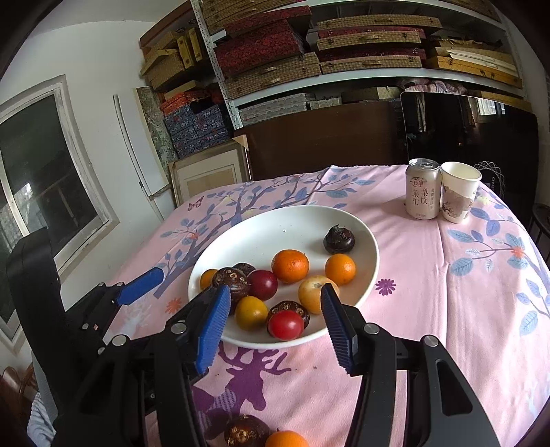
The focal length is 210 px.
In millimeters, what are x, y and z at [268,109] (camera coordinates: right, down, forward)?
(-46, -706, 1052)

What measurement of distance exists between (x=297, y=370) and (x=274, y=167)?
1.119 metres

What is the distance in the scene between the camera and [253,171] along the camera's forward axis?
1215mm

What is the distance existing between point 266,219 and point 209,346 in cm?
31.5

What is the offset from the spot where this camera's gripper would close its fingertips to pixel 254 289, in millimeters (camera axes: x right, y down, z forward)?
(-27, 27, 110)

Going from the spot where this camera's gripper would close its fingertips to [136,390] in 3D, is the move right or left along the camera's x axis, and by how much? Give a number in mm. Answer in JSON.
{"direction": "left", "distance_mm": 51}

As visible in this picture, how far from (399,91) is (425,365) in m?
1.284

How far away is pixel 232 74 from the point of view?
873 millimetres

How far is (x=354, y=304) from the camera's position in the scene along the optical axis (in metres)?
0.185

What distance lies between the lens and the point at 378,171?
1.513ft

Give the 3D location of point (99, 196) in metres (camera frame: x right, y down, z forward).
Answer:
(-1.135, -0.243, 0.992)

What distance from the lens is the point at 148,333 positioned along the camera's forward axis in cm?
25.6

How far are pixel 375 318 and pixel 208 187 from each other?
4.256 ft

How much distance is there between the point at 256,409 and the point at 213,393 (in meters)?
0.052

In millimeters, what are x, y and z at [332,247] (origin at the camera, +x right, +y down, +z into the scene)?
(75, 17, 280)

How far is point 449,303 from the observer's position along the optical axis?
169mm

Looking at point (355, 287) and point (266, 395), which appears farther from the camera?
point (355, 287)

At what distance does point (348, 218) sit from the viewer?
304mm

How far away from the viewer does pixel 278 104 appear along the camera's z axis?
3.341 feet

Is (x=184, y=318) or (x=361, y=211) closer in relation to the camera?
(x=184, y=318)

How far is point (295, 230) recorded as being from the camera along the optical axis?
0.361 metres

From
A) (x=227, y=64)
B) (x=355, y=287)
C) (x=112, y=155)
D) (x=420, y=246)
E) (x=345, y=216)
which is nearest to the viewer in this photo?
(x=355, y=287)

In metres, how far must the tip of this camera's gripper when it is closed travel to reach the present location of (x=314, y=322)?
0.105

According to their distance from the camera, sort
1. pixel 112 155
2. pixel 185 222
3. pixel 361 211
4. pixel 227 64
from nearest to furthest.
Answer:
pixel 361 211
pixel 185 222
pixel 227 64
pixel 112 155

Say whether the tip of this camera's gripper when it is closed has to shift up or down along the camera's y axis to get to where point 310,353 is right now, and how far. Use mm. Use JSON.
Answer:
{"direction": "down", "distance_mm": 84}

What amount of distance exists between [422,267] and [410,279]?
2.7 cm
